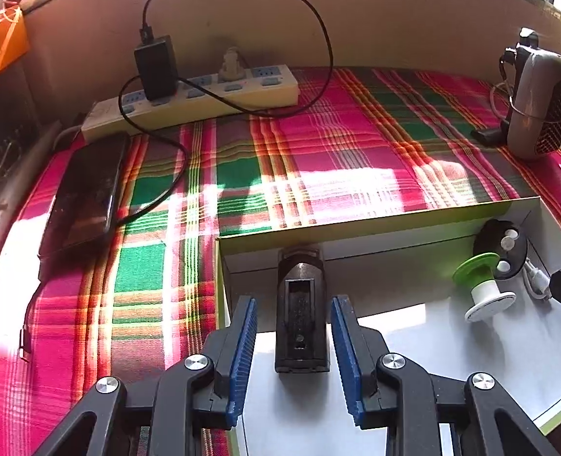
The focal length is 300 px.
For this image, determine the depth of the point at column 370, row 283. -> 6.8 in.
Q: distance between the point at column 529, row 346 and the point at column 451, row 254? -> 3.5 in.
Which one is deeper in the image, the point at column 411, row 356 or the point at column 451, row 254? -> The point at column 451, row 254.
What distance is the point at column 529, row 346 from the camera at? -> 5.3 in.
What is the depth value of the point at column 506, row 140? -> 10.9 in.
From the camera, how far is the point at column 347, row 204? -> 8.5 in.
What's the distance from my viewpoint to the point at column 252, row 172? -> 9.6 in.
